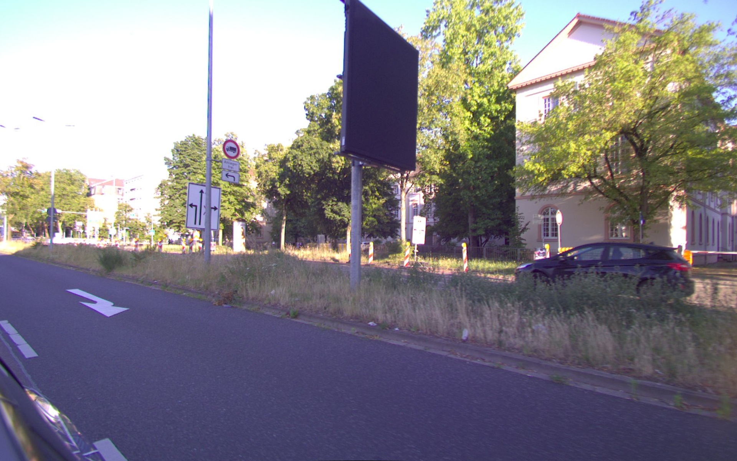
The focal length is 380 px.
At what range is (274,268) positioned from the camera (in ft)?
28.8

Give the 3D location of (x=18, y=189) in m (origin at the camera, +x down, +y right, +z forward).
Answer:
(-4.10, -37.03, 41.16)

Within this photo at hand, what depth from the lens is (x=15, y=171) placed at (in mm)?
40994

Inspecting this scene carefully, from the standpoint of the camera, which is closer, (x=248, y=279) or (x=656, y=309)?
(x=656, y=309)

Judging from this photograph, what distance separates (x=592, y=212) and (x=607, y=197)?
162 inches

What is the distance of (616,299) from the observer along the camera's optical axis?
17.1 ft

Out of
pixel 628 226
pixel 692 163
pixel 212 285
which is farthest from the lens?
pixel 628 226

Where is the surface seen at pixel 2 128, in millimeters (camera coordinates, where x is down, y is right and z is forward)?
(-11671, -42806, 45537)

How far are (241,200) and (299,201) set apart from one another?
13634 mm

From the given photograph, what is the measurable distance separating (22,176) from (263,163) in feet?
90.9

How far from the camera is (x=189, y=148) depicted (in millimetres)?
56969

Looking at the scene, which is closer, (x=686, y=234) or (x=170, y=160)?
(x=686, y=234)

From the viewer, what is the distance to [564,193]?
22.1 metres

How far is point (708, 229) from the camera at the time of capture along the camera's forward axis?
2977 centimetres

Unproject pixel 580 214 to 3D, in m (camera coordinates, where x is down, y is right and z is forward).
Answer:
(-0.92, 13.86, 24.42)

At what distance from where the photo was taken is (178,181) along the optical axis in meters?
55.4

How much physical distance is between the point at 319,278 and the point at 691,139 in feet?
55.3

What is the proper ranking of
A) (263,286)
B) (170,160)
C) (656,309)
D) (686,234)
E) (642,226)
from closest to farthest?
(656,309) → (263,286) → (642,226) → (686,234) → (170,160)

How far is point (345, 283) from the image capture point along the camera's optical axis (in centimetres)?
926

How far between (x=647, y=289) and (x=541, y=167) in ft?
43.0

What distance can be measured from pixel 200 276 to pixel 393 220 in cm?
3093

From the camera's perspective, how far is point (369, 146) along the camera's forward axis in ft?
23.3

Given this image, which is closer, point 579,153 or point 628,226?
point 579,153
